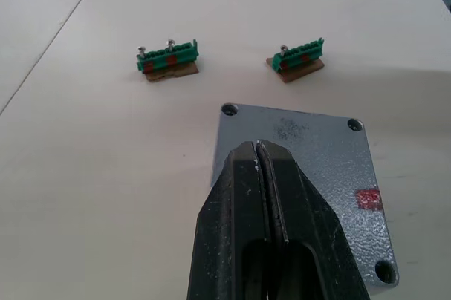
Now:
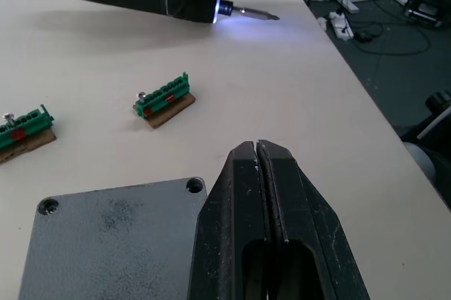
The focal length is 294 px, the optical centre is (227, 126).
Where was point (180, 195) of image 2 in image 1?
[342, 129]
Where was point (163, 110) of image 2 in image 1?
[296, 68]
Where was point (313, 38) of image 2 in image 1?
[450, 32]
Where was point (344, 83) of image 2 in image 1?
out of view
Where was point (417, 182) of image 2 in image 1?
out of view
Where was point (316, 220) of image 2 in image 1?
on the gripper
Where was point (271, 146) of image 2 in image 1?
on the gripper
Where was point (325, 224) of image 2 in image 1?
on the gripper
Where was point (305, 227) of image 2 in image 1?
on the gripper
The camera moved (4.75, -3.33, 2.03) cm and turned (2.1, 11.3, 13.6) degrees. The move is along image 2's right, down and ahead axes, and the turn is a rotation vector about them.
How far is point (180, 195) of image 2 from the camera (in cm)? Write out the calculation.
Match in image 1: (342, 129)
Lens distortion: small
Corrected for the turn = (342, 129) rotated by (-2.1, -11.3, -13.6) degrees = (279, 120)
Shift in x = 279 - 180 = 99 px
Pixels from centre = 279 - 227 = 52 px
Depth = (focal length * move right - pixels from centre * move ahead) / shift = (294 * 4.75 - 52 * 2.03) / 99 = (1396.5 - 105.56) / 99 = 1290.94 / 99 = 13.0 cm
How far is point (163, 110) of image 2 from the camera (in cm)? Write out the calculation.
Match in image 1: (296, 68)
Lens distortion: small
Corrected for the turn = (296, 68) rotated by (-2.1, -11.3, -13.6) degrees = (223, 73)
Shift in x = 223 - 163 = 60 px
Pixels from centre = 223 - 227 = -4 px
Depth = (focal length * move right - pixels from centre * move ahead) / shift = (294 * 4.75 - (-4) * 2.03) / 60 = (1396.5 - (-8.12)) / 60 = 1404.62 / 60 = 23.4 cm
